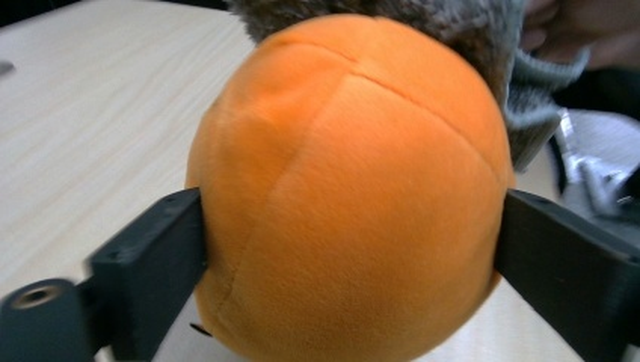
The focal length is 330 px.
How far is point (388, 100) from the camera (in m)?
0.066
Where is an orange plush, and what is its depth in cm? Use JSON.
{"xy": [349, 163], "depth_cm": 6.4}
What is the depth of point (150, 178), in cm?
22.4
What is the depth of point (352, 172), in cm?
6.5
